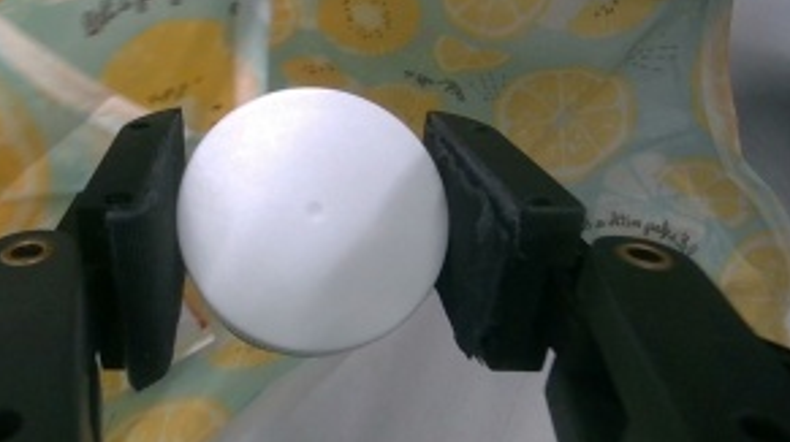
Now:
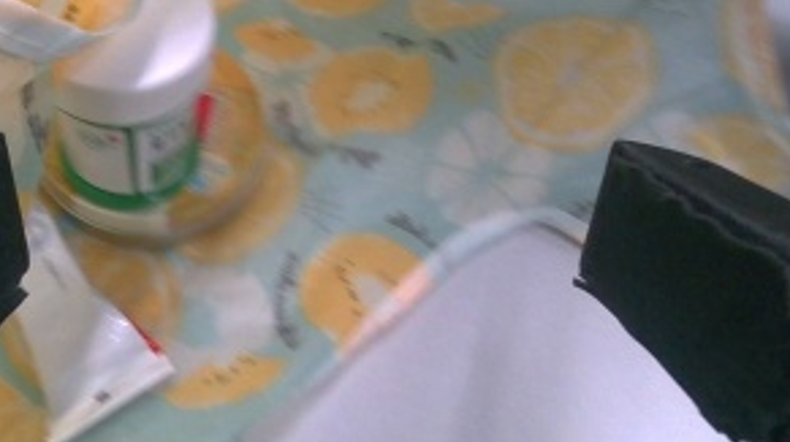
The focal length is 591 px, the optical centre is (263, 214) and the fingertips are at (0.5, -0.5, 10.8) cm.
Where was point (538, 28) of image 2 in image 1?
[538, 75]
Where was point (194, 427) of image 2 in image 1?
[227, 383]
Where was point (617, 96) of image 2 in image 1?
[600, 137]
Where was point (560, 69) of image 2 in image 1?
[553, 111]
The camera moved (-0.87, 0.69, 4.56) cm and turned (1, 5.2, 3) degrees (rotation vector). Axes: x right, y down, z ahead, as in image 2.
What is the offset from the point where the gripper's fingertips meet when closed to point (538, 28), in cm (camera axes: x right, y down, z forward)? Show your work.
Same point in image 1: (538, 75)
Lens distortion: small
Corrected for the turn = (538, 75) rotated by (-1, -5.2, -3) degrees = (467, 78)
Parallax in x = 467 − 538 = -71 px
Pixels from centre = 467 − 263 = 204 px
Depth = (focal length × move right − pixels from centre × move ahead) / parallax = (591 × (-0.87) − 204 × 4.56) / (-71) = (-514.17 − 930.24) / (-71) = -1444.41 / (-71) = 20.3 cm
Right of the camera = (x − centre x) × depth / focal length = (538 − 263) × 20.3 / 591 = 9.4 cm
Down from the camera = (y − centre y) × depth / focal length = (28 − 214) × 20.3 / 591 = -6.4 cm
Offset = (right, down, depth) − fingertips = (9.4, -6.4, 20.3) − (0.5, -0.5, 10.8) = (8.9, -5.9, 9.5) cm
Is that point where the fingertips would close? no
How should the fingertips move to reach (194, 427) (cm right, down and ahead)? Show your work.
Same point in image 1: (227, 383)
Lens distortion: small
Corrected for the turn = (227, 383) rotated by (-1, -5.2, -3) degrees = (182, 399)
Parallax in y = 399 − 427 = -28 px
Pixels from centre = 399 − 214 = 185 px
Depth = (focal length × move down − pixels from centre × move ahead) / parallax = (591 × 0.69 − 185 × 4.56) / (-28) = (407.79 − 843.6) / (-28) = -435.81 / (-28) = 15.6 cm
Right of the camera = (x − centre x) × depth / focal length = (194 − 263) × 15.6 / 591 = -1.8 cm
Down from the camera = (y − centre y) × depth / focal length = (427 − 214) × 15.6 / 591 = 5.6 cm
Offset = (right, down, depth) − fingertips = (-1.8, 5.6, 15.6) − (0.5, -0.5, 10.8) = (-2.3, 6.1, 4.8) cm
Is that point where the fingertips would close? no
